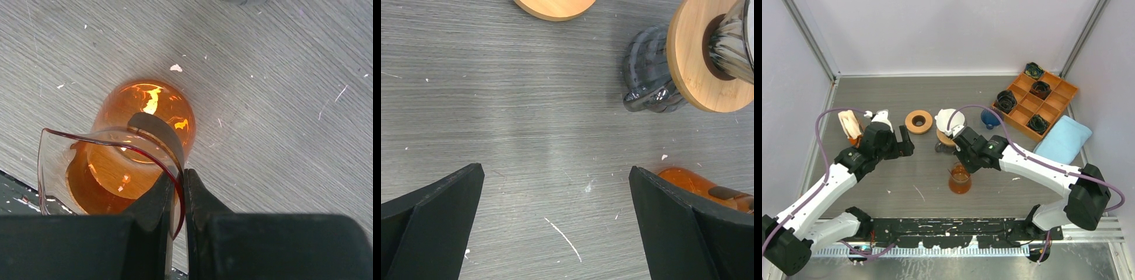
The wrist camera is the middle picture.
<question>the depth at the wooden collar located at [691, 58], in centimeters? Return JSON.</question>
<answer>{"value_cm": 22.5}</answer>
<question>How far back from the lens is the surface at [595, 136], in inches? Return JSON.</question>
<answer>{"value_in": 12.5}</answer>
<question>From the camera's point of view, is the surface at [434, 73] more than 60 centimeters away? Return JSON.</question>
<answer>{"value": false}</answer>
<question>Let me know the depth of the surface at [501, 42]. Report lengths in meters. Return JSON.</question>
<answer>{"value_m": 0.273}</answer>
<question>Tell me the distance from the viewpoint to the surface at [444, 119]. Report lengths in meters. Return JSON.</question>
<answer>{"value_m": 0.259}</answer>
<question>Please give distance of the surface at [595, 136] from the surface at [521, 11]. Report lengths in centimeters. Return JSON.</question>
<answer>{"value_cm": 16.8}</answer>
